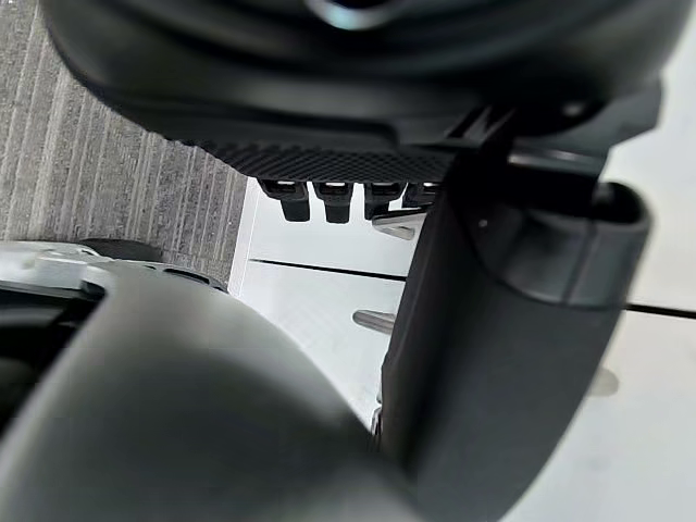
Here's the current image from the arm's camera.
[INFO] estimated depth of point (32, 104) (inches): 17
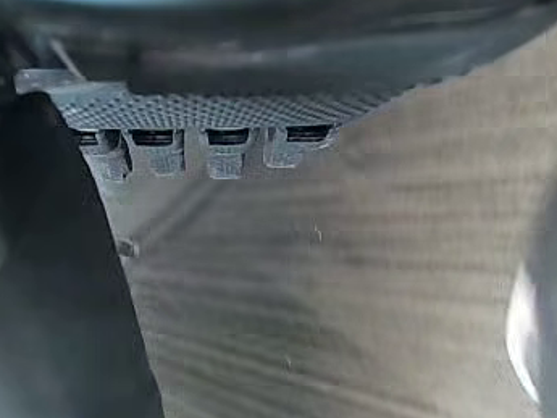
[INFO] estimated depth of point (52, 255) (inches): 2
